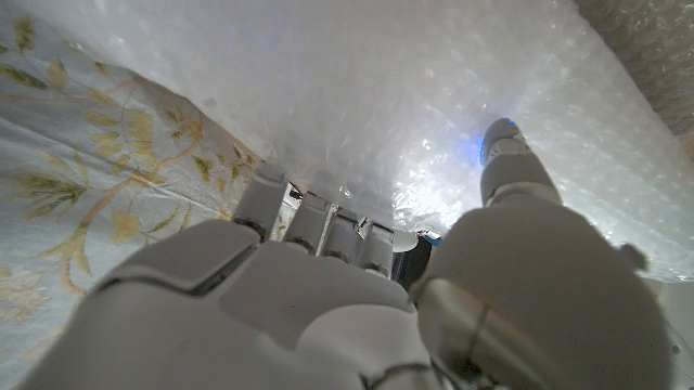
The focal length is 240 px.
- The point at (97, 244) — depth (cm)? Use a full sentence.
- Seen from the camera, the point at (97, 244) lies at a depth of 33.5 centimeters.
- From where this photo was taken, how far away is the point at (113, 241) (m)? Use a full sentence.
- From the viewpoint of this photo, the point at (113, 241) is 0.350 meters away.
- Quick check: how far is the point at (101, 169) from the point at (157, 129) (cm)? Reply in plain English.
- Straight-line distance, the point at (101, 169) to the point at (157, 129): 9.6 centimeters.
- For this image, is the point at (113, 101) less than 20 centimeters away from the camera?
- no
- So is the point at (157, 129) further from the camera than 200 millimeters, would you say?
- yes
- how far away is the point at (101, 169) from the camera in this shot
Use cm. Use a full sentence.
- The depth of the point at (101, 169) is 33.4 centimeters.
